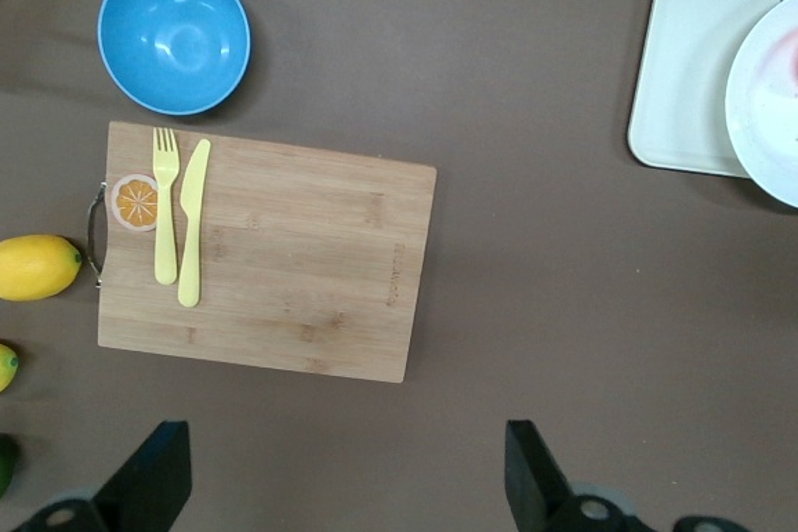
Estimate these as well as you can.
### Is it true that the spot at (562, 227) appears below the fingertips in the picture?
No.

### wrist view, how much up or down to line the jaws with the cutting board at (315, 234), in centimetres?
Up: 2.3 cm.

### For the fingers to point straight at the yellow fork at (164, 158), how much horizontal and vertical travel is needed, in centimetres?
Left: 20.6 cm; up: 10.0 cm.

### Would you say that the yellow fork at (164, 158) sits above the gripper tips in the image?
Yes.

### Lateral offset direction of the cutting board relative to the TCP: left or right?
Left.

